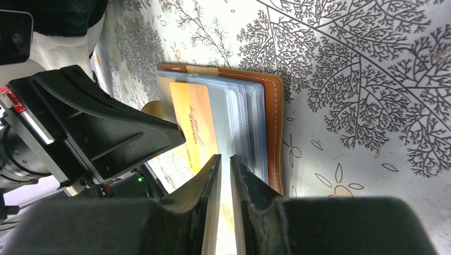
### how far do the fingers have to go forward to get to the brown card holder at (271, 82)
1.5cm

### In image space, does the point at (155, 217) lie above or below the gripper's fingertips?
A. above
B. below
B. below

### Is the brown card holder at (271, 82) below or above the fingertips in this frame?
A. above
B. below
A. above

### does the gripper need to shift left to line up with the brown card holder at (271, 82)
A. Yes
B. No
B. No

